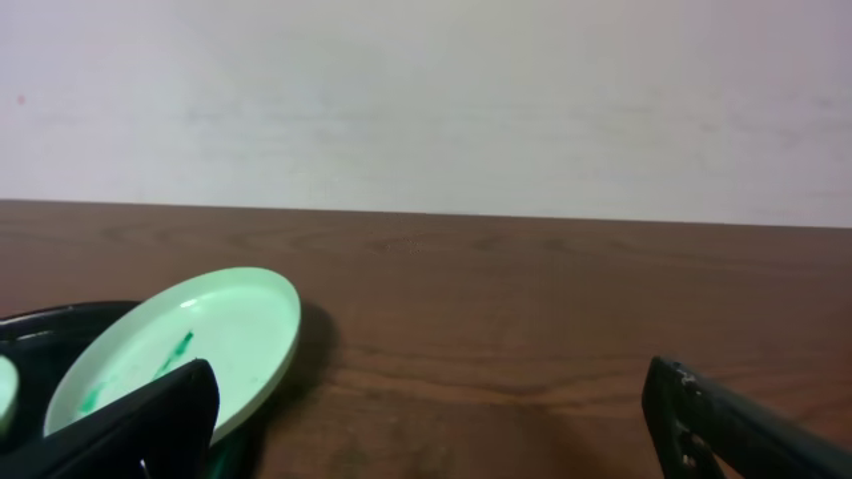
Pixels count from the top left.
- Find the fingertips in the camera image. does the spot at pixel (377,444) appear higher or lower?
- The spot at pixel (377,444) is lower in the camera image.
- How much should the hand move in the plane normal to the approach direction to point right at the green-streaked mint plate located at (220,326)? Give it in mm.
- It's 172 millimeters to the left and 149 millimeters down.
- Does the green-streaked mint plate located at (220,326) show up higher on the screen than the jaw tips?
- Yes.
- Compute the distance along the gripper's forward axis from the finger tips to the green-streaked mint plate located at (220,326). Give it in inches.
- The green-streaked mint plate located at (220,326): 8.9 inches.
